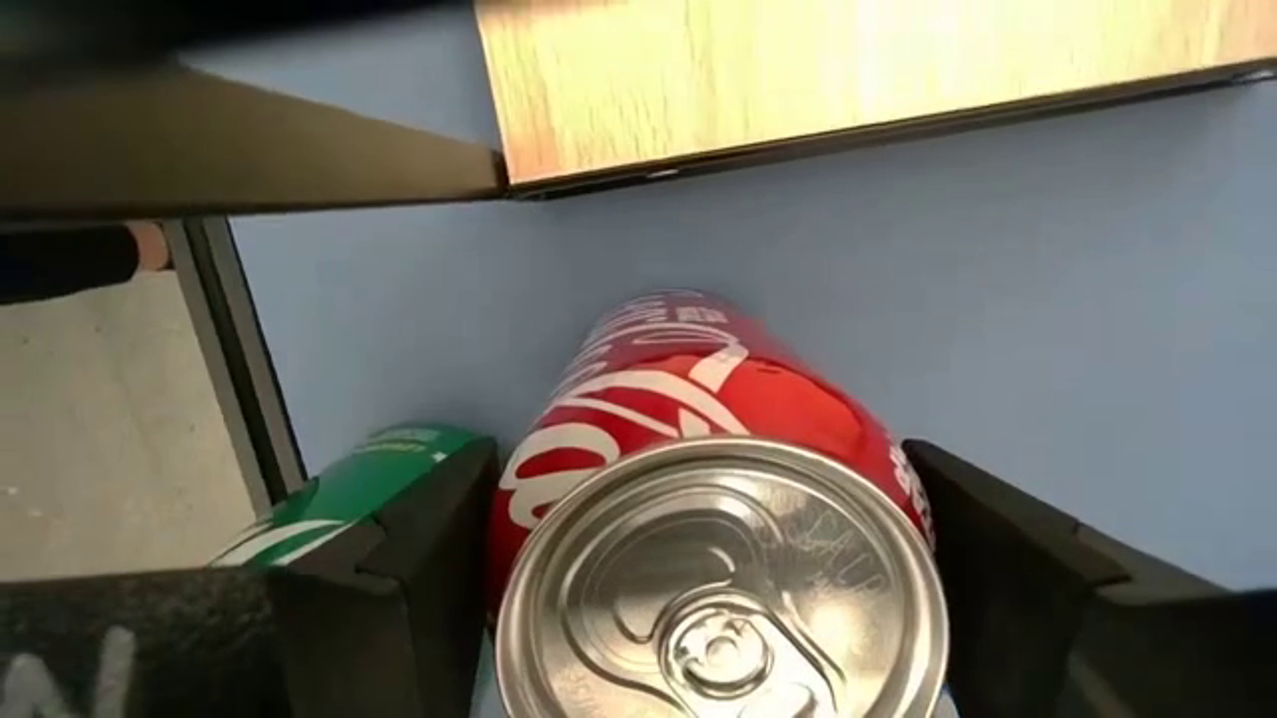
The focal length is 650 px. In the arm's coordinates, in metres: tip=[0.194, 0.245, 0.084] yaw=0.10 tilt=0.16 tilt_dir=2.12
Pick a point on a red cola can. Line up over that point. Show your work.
Red cola can: at (697, 539)
Where the gripper would land: (709, 472)
Error right in the picture ≈ -0.001 m
Error up in the picture ≈ 0.006 m (measured in the arm's xy plane; from this camera angle, the point appears below the landing spot)
Picture right, in the arm's axes = (cos(yaw), sin(yaw)) = (cos(0.10), sin(0.10)) = (0.995, 0.100)
Picture up, in the arm's axes = (-sin(yaw), cos(yaw)) = (-0.100, 0.995)
Move = error right * picture right + error up * picture up = -0.001 * (0.995, 0.100) + 0.006 * (-0.100, 0.995) = (-0.002, 0.006) m
New position = tip + move = (0.194, 0.245) + (-0.002, 0.006) = (0.192, 0.251) m
Length of the move = sqrt((-0.002)^2 + 0.006^2) = 0.006 m
Lined up before moving (within 0.02 m)? 0.006 < 0.02, so yes
